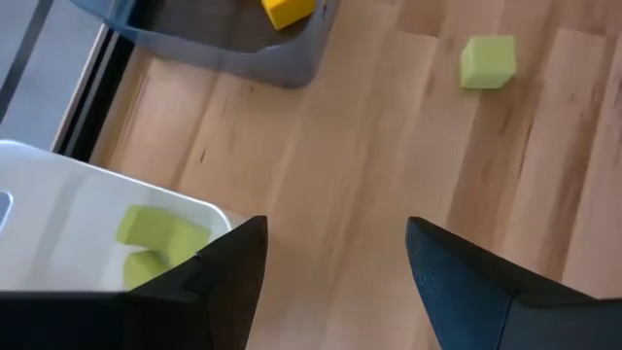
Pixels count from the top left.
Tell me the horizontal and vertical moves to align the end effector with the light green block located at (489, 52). Right by 12.0 centimetres, then up by 6.3 centimetres.
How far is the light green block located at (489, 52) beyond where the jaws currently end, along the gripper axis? About 15.3 centimetres.
